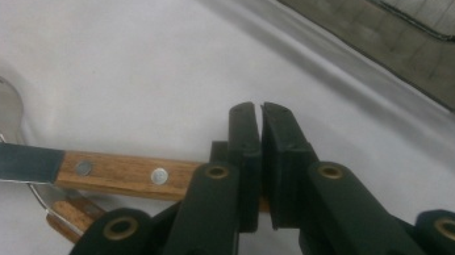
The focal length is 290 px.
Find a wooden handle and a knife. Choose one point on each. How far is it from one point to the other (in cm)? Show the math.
Wooden handle: at (109, 174), depth ≈ 10.1 cm
Knife: at (150, 178), depth ≈ 10.1 cm
Offset across the image ≈ 1.5 cm
Depth offset = 10.1 - 10.1 = 0.0 cm
Total distance = √(offset across the image² + depth offset²) = √(1.5² + 0.0²) = 1.5 cm
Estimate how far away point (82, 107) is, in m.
0.127
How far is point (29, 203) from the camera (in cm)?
11.2
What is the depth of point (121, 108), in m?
0.126
